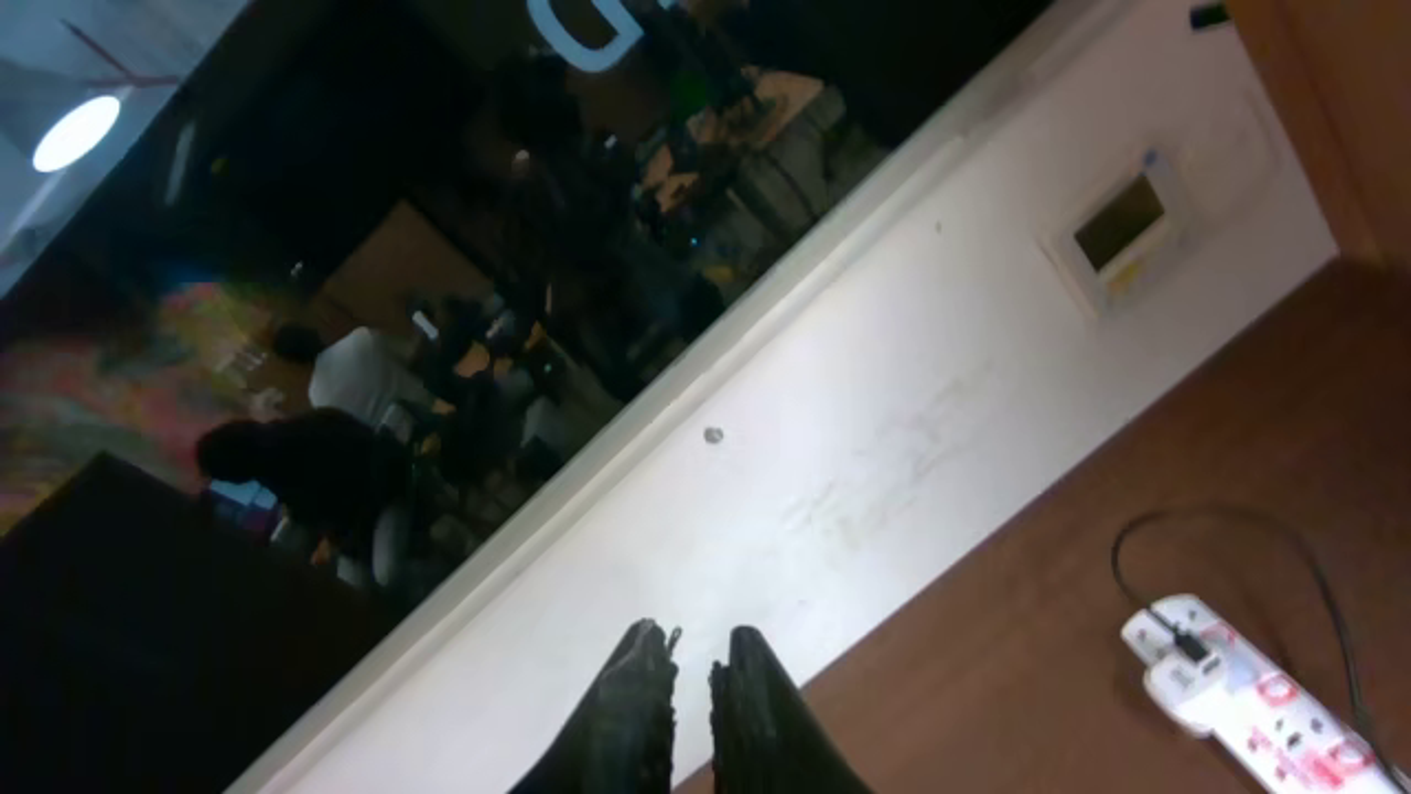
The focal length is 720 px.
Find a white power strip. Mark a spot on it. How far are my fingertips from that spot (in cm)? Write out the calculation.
Where the fingertips would meet: at (697, 658), depth ~ 9.5 cm
White power strip: at (1237, 702), depth ~ 51.9 cm
Forward = object depth - fingertip depth = 51.9 - 9.5 = 42.4 cm
Right of the fingertips ~ 39.5 cm
Down from the fingertips ~ 19.0 cm
Total distance = sqrt(forward**2 + right**2 + down**2) = sqrt(42.4**2 + 39.5**2 + 19.0**2) = 61.0 cm
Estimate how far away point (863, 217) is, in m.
0.63
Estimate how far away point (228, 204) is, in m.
0.66
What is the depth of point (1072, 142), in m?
0.62
